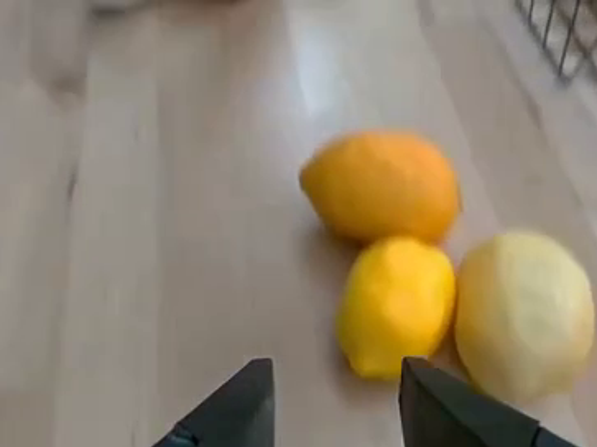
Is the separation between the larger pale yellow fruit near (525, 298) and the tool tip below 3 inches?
No
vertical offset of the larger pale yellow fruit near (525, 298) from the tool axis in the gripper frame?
Down: 0.8 inches
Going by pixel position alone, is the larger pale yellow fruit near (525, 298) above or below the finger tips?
Above
